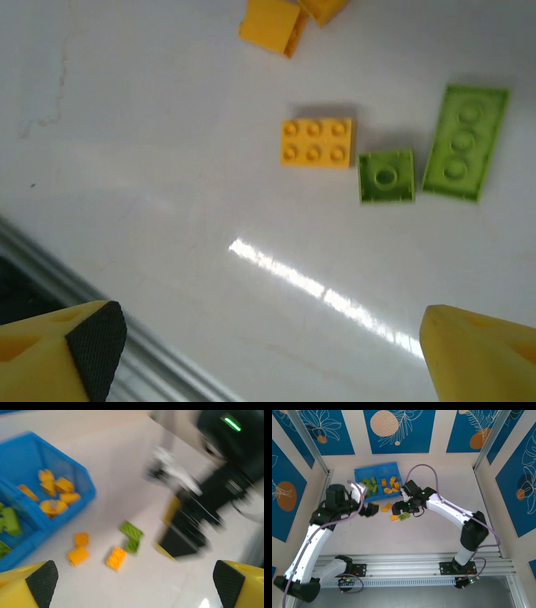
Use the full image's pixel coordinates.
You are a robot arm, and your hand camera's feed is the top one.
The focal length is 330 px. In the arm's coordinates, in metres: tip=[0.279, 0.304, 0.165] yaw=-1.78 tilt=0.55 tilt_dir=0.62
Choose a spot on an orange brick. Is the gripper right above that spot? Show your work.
Orange brick: at (317, 142)
Going straight down, the gripper lands at: (358, 228)
Offset right in the image ≈ -0.026 m
Offset up in the image ≈ 0.059 m
Image right, in the arm's axes = (cos(yaw), sin(yaw)) = (cos(-1.78), sin(-1.78)) = (-0.208, -0.978)
Image up, in the arm's axes = (-sin(yaw), cos(yaw)) = (0.978, -0.208)
Move = offset right × image right + offset up × image up = -0.026 × (-0.208, -0.978) + 0.059 × (0.978, -0.208) = (0.063, 0.013) m
Goal = tip + move = (0.279, 0.304) + (0.063, 0.013) = (0.342, 0.317) m
Distance to move = √(0.063² + 0.013²) = 0.064 m
Lined up (within 0.02 m)? 0.064 ≥ 0.02, so no
